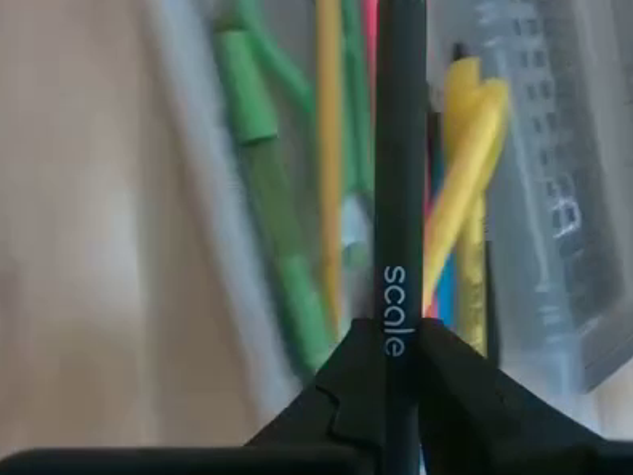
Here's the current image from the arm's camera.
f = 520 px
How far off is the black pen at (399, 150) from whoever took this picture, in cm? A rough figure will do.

9cm

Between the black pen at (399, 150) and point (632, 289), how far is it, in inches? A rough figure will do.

11in

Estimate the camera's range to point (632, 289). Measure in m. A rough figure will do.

0.30m

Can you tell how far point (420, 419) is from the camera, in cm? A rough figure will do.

8cm

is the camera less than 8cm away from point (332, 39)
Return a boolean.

false

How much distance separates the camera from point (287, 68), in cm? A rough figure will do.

17cm

